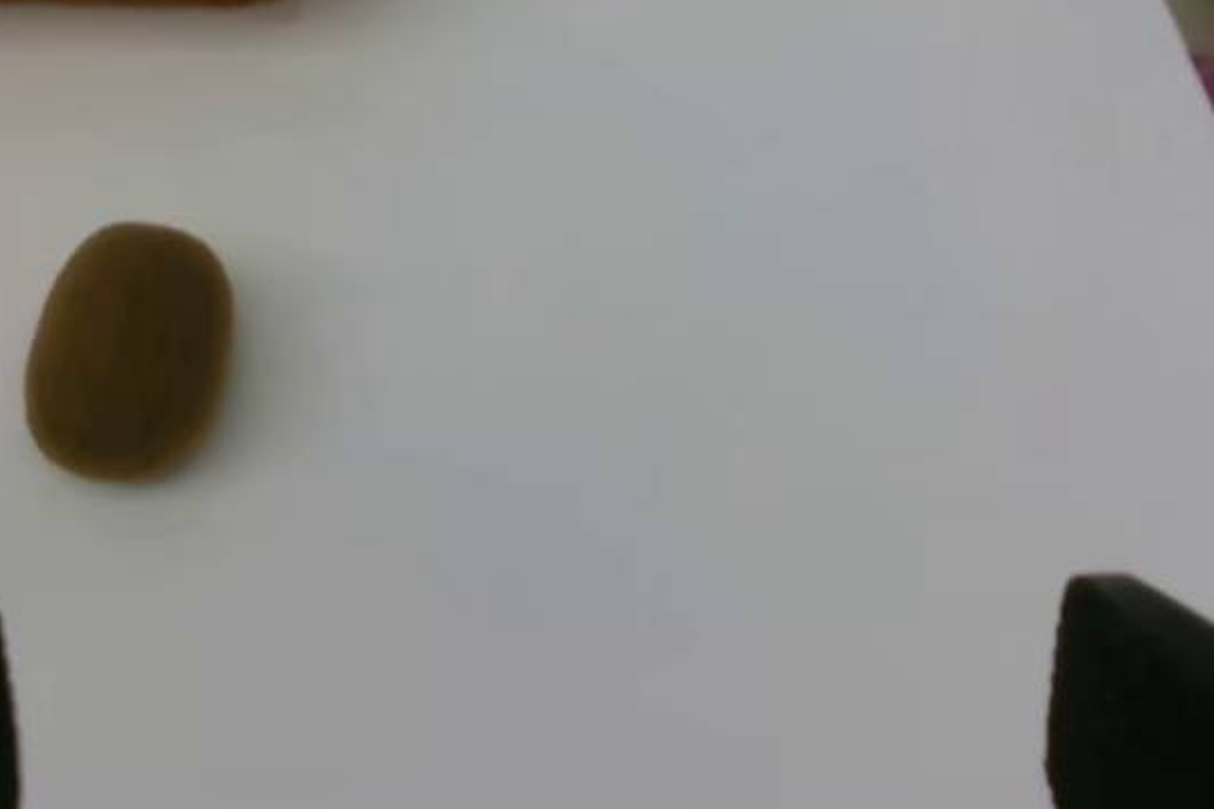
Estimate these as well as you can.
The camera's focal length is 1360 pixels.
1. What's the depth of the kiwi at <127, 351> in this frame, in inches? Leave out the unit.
15.4
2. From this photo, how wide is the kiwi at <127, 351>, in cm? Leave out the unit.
5.7
